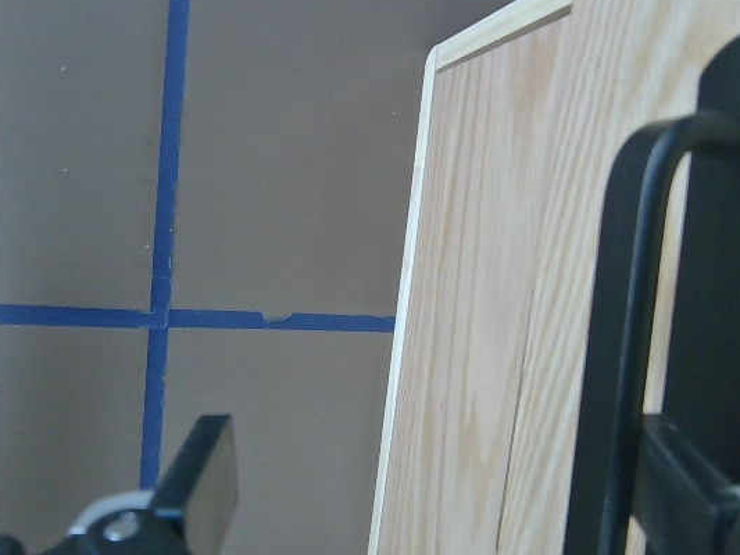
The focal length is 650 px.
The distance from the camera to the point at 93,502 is 34 centimeters.
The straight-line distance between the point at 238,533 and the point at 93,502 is 8 centimeters.
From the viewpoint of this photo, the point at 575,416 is 21 centimeters away.
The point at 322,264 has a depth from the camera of 36 centimeters.
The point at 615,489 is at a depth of 14 centimeters.
